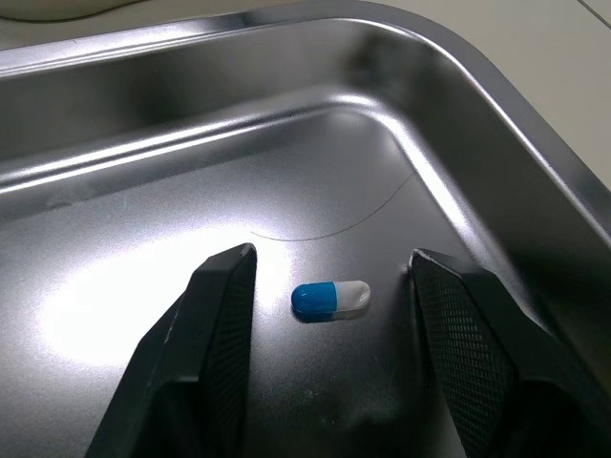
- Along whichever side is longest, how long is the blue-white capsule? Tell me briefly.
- Probably 0.8 in.
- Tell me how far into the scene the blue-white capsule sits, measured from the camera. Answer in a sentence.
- The depth is 3.8 in.
